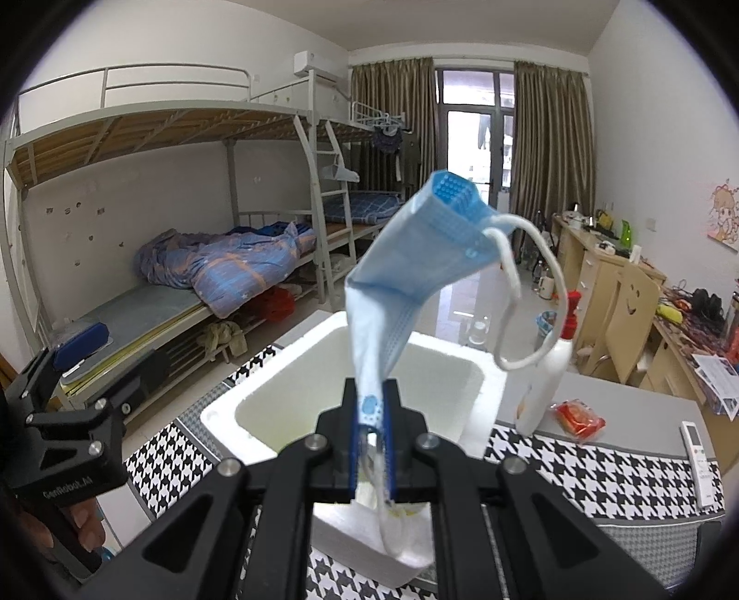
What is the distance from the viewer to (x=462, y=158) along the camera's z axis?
3.239 meters

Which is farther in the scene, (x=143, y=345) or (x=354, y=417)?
(x=143, y=345)

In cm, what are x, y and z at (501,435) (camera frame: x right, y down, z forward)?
(17.5, 16.2, 32.5)

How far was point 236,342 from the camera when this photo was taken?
162.3cm

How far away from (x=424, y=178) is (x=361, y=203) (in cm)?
93.9

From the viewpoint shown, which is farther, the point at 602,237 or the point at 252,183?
the point at 252,183

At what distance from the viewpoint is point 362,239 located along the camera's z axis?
3.225m

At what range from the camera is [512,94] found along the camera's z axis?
247.3 cm

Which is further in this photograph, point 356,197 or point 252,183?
point 356,197

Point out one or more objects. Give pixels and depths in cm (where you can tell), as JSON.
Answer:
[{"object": "open foam box", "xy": [287, 393], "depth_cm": 22.1}, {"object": "red packet", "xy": [580, 418], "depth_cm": 30.1}, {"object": "white remote", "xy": [698, 453]}, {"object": "white bottle", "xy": [543, 383], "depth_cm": 27.8}]

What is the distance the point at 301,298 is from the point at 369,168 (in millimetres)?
2390

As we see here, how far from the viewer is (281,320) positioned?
6.665ft

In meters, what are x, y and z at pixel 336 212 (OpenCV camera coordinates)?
(-0.387, -1.145, 3.020)

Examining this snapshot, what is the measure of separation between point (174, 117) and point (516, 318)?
2.666 meters

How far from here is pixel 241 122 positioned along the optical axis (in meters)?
1.468

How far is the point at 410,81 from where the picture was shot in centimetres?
279.6

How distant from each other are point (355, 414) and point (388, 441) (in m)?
0.017

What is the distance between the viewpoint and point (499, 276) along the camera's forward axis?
2.862 meters
